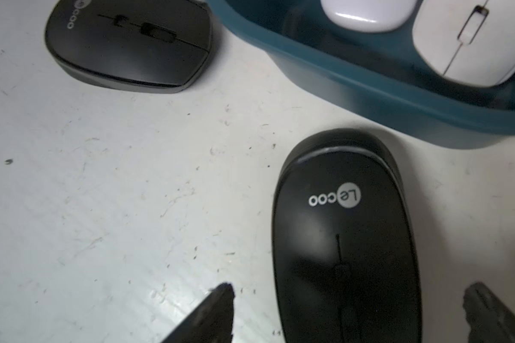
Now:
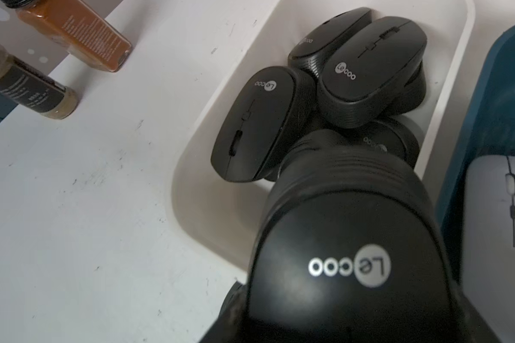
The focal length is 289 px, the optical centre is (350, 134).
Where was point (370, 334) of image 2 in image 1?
moved
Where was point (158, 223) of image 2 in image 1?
out of view
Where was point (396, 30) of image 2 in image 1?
out of view
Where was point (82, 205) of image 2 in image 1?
out of view
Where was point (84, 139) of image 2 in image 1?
out of view
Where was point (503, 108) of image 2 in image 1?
out of view
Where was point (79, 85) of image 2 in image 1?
out of view
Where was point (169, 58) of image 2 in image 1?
out of view
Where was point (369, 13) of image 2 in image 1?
out of view
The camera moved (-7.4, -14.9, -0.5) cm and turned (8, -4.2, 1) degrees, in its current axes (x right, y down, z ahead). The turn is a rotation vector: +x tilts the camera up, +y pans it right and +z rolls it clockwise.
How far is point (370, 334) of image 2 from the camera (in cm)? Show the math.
Match in image 1: it moved, so can't triangulate
Estimated depth: about 7.1 cm
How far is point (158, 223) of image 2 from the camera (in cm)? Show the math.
Match in image 1: out of view, so can't triangulate
Estimated depth: about 25.6 cm
